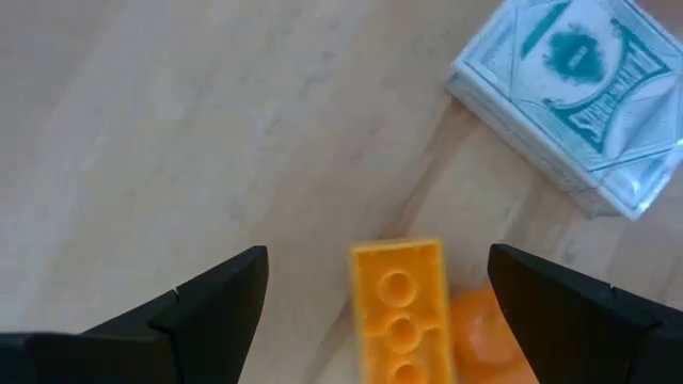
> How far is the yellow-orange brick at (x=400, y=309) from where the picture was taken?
4.8 in.
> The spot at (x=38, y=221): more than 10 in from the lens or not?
No.
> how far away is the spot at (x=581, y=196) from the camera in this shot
5.5 in.
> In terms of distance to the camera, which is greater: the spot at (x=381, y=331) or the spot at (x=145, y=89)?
The spot at (x=145, y=89).
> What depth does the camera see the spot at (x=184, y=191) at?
5.6 in.
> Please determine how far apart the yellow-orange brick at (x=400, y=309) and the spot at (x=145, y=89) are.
5.3 in.
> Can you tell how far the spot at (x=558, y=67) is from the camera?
5.0 in.
